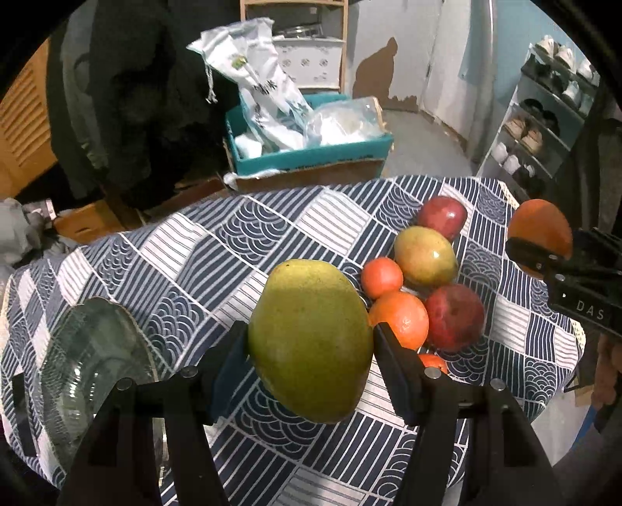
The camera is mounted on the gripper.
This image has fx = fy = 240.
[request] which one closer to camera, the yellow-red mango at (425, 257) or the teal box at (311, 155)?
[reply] yellow-red mango
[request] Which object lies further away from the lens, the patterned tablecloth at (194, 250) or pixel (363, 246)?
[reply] pixel (363, 246)
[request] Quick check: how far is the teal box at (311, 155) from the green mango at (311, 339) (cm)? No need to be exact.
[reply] 42
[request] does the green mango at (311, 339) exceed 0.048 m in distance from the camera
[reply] yes
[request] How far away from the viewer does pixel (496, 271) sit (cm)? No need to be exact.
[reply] 28
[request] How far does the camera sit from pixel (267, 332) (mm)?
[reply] 95
